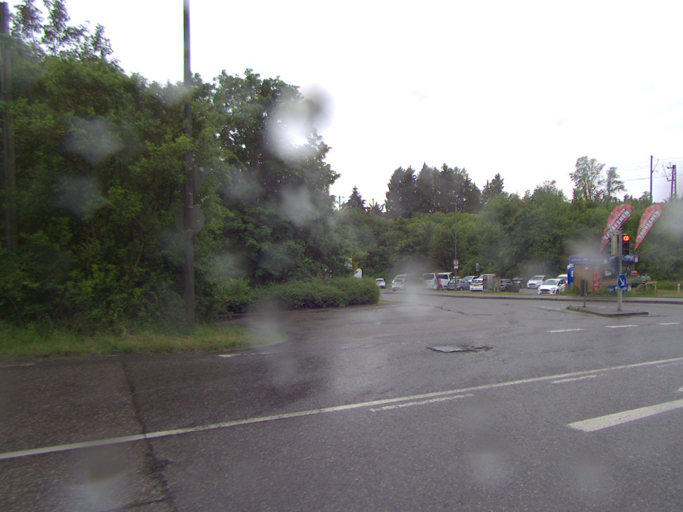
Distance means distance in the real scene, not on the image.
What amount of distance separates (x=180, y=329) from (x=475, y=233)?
61.0 m

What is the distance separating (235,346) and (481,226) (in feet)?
202

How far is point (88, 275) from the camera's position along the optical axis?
8.99 metres

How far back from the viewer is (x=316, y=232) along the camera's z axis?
97.7ft

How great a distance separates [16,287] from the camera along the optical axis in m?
9.14

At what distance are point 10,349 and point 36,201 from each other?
2693 mm

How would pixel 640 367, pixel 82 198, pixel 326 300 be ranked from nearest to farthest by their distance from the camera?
pixel 640 367 → pixel 82 198 → pixel 326 300

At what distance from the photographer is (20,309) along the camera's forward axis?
28.0 feet

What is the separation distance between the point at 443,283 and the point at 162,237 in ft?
142

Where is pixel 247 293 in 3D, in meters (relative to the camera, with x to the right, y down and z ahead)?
(-4.48, 1.74, 22.29)

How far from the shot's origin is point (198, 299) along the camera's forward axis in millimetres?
10594

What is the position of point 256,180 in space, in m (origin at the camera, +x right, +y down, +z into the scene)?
(-4.74, -4.04, 26.43)

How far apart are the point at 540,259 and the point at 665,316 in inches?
1700

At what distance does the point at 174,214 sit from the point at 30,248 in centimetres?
275

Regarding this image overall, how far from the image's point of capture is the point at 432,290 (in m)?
42.4

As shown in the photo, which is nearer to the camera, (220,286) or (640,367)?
(640,367)

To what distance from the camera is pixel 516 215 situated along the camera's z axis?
6100 centimetres

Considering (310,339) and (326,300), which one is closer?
(310,339)

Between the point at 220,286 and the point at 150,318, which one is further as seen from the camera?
the point at 220,286

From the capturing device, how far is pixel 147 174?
851cm

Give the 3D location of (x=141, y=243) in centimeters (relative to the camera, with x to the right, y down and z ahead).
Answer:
(-398, -23, 949)

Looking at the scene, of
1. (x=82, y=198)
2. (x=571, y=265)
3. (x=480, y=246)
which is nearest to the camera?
(x=82, y=198)

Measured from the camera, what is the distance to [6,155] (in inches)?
372
